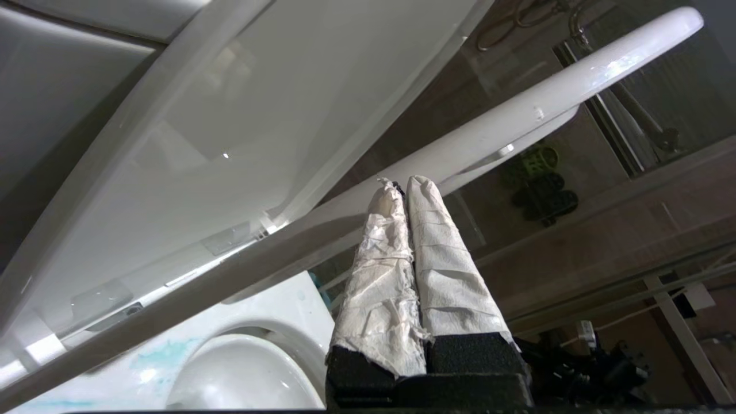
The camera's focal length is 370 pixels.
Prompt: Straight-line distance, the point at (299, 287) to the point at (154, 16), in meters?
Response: 0.452 m

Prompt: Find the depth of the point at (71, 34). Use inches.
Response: 5.1 in

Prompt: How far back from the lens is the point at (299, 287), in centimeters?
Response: 55.3 cm

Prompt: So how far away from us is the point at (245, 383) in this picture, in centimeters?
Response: 55.6 cm

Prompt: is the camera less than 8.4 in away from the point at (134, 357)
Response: no

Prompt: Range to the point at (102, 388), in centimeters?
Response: 31.0 cm

